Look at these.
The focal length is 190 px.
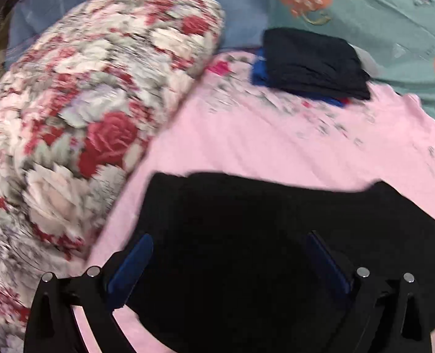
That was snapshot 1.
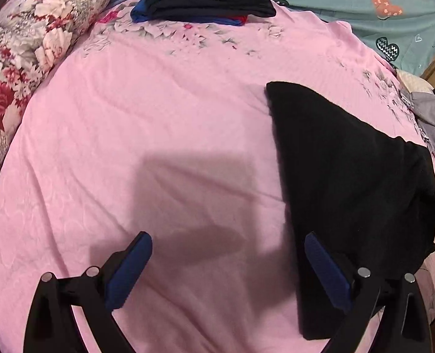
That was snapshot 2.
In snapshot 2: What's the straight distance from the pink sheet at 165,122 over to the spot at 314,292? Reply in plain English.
approx 19.1 cm

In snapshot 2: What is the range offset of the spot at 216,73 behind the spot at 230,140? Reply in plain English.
My estimate is 3.5 cm.

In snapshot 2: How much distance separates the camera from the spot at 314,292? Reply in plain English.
Close to 11.0 cm.

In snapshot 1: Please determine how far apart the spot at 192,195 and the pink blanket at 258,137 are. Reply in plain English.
Straight line: 13.4 cm.

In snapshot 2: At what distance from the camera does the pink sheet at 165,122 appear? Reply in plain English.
Its depth is about 16.5 cm.

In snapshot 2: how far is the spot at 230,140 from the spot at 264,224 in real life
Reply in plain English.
~7.9 cm

